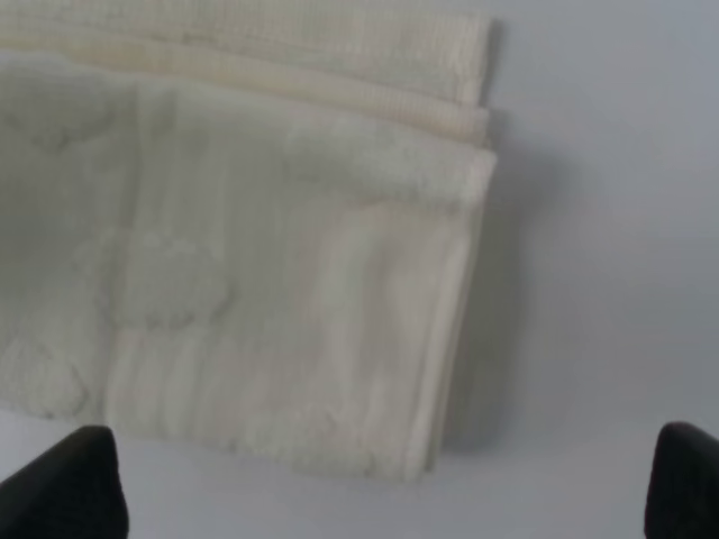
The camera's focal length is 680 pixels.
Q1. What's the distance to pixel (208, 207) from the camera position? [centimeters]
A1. Pixel (208, 207) sits about 21.1 centimeters away.

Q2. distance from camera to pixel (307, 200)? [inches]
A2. I'd say 8.2 inches.

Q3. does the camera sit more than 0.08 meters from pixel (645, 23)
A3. Yes

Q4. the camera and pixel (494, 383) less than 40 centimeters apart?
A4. Yes

